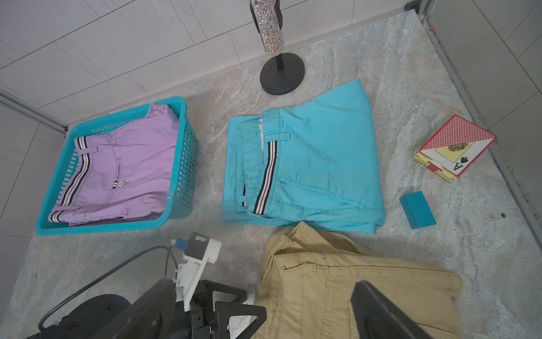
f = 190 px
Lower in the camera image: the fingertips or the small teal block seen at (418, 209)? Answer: The fingertips.
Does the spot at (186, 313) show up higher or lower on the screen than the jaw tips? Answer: Lower.
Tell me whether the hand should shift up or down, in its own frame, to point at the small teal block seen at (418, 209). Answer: Down.
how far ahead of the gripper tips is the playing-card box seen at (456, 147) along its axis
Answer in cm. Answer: 24.3cm.
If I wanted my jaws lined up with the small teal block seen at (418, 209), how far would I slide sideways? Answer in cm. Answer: 23.9cm to the right.
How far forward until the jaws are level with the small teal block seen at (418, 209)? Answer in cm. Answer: 18.3cm.
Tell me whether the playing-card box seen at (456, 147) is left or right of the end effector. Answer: Right.
